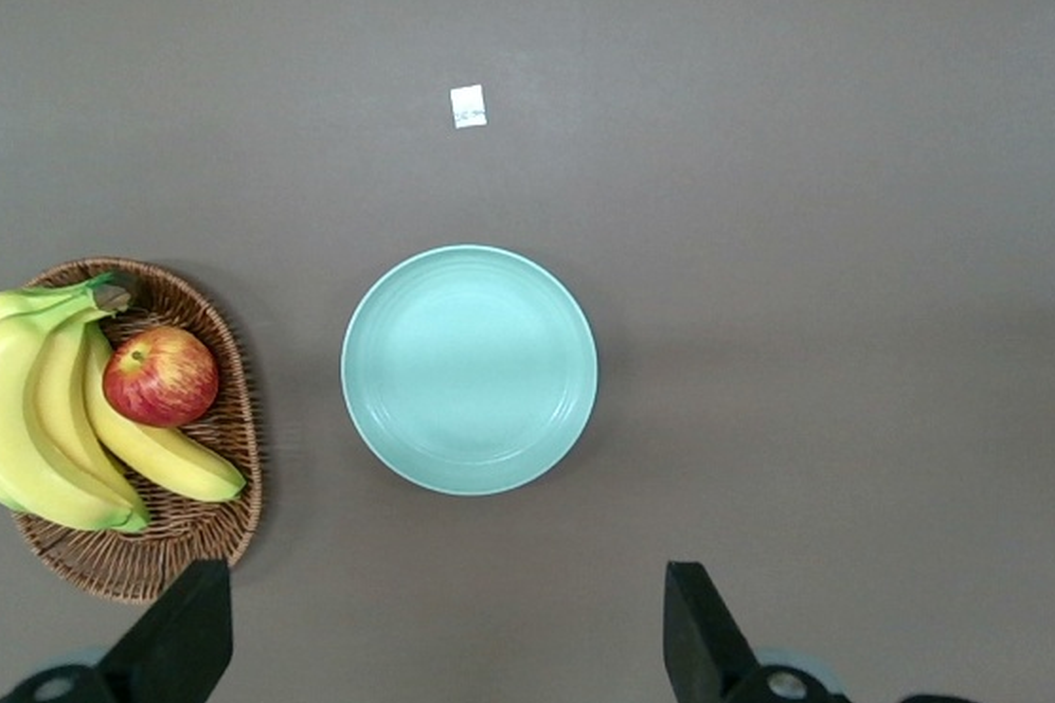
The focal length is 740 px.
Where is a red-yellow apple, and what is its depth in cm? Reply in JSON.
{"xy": [160, 378], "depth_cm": 52.1}
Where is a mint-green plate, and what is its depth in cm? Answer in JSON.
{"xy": [466, 343], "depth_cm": 58.5}
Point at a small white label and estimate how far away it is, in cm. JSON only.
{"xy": [466, 97], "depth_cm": 56.3}
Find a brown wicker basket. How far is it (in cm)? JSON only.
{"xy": [122, 567], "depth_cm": 60.1}
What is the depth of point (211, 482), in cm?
56.1
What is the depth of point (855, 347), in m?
0.58
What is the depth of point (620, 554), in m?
0.61
